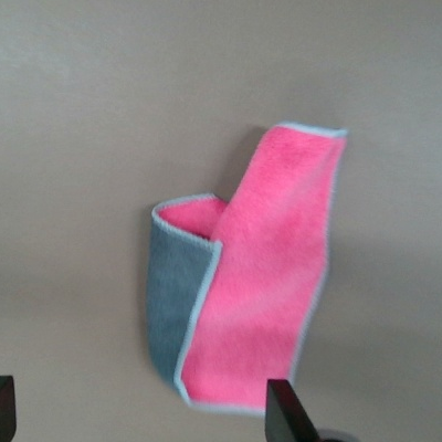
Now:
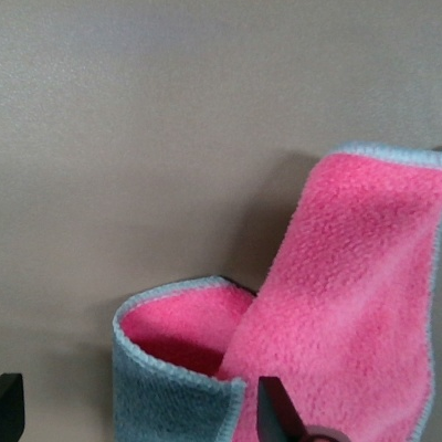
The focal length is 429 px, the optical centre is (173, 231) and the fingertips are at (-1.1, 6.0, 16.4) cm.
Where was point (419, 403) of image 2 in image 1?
[318, 272]
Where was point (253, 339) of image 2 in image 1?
[228, 221]
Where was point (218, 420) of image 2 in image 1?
[206, 264]
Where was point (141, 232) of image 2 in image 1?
[170, 166]
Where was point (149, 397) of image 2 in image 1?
[170, 251]
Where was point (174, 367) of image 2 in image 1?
[185, 233]
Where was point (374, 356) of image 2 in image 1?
[292, 238]
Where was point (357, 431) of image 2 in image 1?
[281, 279]
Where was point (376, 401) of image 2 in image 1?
[292, 263]
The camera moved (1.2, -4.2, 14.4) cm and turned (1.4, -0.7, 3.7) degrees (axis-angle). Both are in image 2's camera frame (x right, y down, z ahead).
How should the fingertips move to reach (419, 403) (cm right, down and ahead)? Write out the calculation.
Same point in image 1: (318, 272)
Lens distortion: small
Without the rotation = (318, 272) rotated by (-1.4, 0.7, -3.7) degrees = (327, 273)
Shift in y = 273 - 403 = -130 px
Pixels from centre = 273 - 231 = 42 px
Depth = (focal length * move down - pixels from centre * move ahead) / shift = (429 * (-4.2) - 42 * 14.4) / (-130) = (-1801.8 - 604.8) / (-130) = -2406.6 / (-130) = 18.5 cm
Right of the camera ≈ 10.8 cm
Down from the camera ≈ 7.5 cm
Offset = (right, down, depth) - fingertips = (10.8, 7.5, 18.5) - (-1.1, 6.0, 16.4) = (11.9, 1.5, 2.1) cm
If I closed now, would that point be between the fingertips? no
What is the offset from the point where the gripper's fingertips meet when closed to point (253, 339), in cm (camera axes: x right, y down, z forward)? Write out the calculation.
Same point in image 1: (228, 221)
Lens distortion: small
Without the rotation = (228, 221) rotated by (-1.4, 0.7, -3.7) degrees = (233, 228)
Shift in y = 228 - 339 = -111 px
Pixels from centre = 228 - 231 = -3 px
Depth = (focal length * move down - pixels from centre * move ahead) / shift = (429 * (-4.2) - (-3) * 14.4) / (-111) = (-1801.8 - (-43.2)) / (-111) = -1758.6 / (-111) = 15.8 cm
Right of the camera = (x - centre x) * depth / focal length = (253 - 173) * 15.8 / 429 = 2.9 cm
Down from the camera = (y - centre y) * depth / focal length = (339 - 231) * 15.8 / 429 = 4.0 cm
Offset = (right, down, depth) - fingertips = (2.9, 4.0, 15.8) - (-1.1, 6.0, 16.4) = (4.0, -2.0, -0.6) cm
If I closed now, would that point be between the fingertips? no
